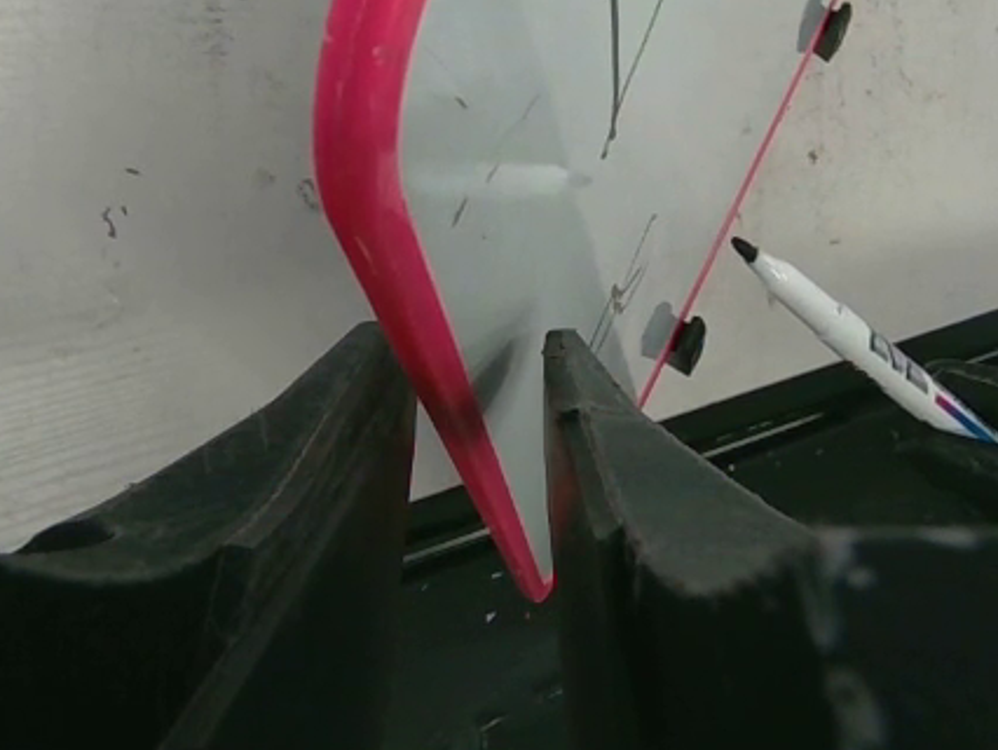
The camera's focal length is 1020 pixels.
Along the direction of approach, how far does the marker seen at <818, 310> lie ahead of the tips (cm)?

approx. 5.5cm

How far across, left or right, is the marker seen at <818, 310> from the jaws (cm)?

7.8cm to the right

